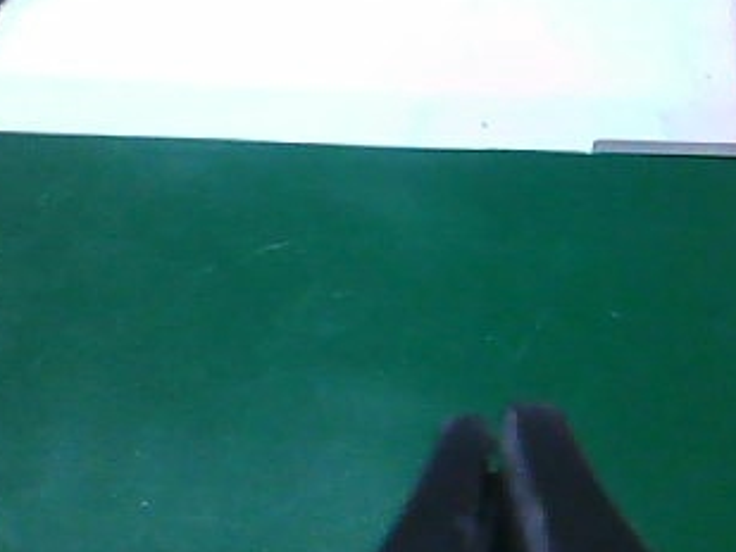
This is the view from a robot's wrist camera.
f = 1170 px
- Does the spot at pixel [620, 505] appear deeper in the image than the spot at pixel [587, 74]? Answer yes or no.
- no
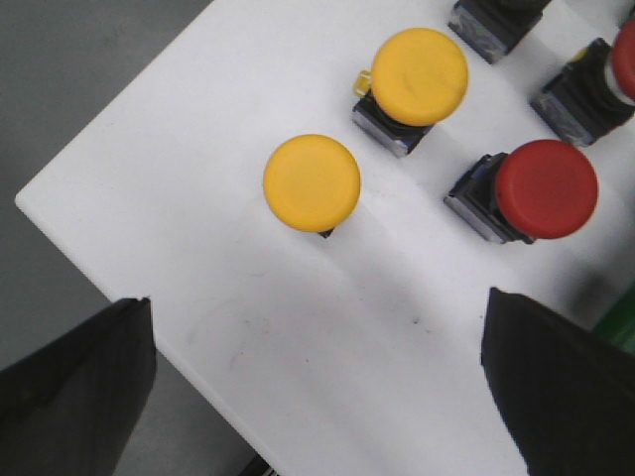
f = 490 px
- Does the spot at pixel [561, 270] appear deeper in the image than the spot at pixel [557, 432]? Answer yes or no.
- yes
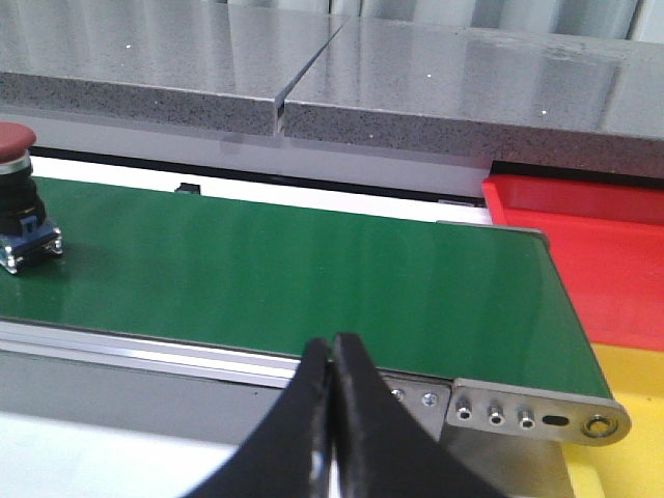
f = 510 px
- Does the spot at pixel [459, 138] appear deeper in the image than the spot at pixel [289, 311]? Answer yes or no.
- yes
